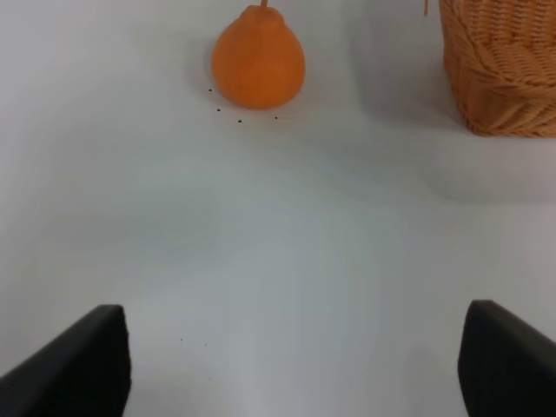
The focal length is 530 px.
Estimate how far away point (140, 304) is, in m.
0.39
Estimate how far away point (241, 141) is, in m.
0.47
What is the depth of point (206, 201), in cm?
43.5
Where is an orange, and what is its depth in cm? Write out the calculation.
Position in the image: (258, 61)
Edges: (231, 24), (284, 103)
Apparent size = √((284 − 231)² + (103 − 24)²) = 95 px
Real size ≈ 8.0 cm
Depth = focal length × real size / apparent size = 530 × 8.0 / 95 = 44.6 cm
